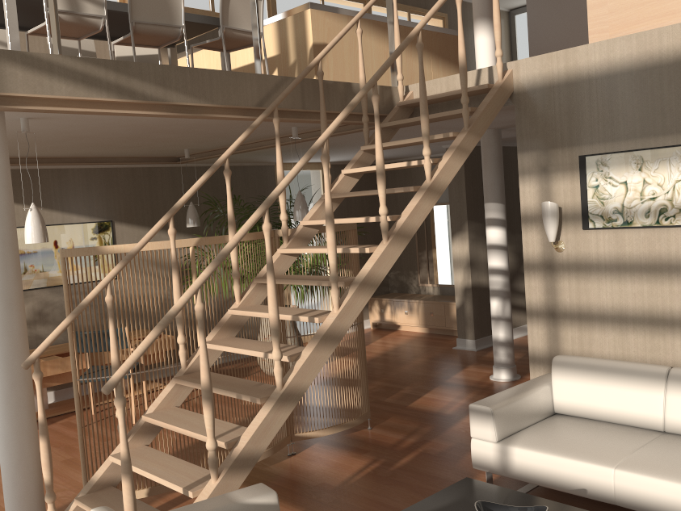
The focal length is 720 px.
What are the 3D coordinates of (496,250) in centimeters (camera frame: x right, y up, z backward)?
(148, 5, -676)

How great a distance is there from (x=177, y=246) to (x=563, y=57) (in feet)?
9.14

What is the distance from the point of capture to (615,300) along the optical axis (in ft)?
15.1

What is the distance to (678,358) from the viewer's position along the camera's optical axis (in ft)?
14.2

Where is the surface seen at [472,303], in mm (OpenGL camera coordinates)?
(1539, -553, -8270)

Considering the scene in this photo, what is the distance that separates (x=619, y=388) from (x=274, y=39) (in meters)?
4.55

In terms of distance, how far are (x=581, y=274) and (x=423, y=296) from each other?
5177mm

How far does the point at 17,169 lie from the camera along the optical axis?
281 inches

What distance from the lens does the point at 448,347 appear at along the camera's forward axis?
28.1 ft

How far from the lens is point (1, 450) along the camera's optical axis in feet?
12.9

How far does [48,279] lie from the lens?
7324 mm

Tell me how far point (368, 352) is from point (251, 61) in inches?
144

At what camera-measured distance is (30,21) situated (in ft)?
18.7

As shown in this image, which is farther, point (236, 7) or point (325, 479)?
point (236, 7)

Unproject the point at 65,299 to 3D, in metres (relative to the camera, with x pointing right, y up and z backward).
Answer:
(-1.61, -0.26, -4.25)

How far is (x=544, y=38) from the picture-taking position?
28.7ft

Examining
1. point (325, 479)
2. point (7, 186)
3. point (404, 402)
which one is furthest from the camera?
point (404, 402)

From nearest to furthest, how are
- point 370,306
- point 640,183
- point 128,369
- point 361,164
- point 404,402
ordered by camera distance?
point 128,369, point 640,183, point 361,164, point 404,402, point 370,306

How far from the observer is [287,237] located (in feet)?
15.8

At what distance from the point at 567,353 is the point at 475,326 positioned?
3.42m

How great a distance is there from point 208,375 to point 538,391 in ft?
6.92

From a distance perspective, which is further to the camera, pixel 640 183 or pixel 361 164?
pixel 361 164

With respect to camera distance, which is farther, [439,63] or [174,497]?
[439,63]
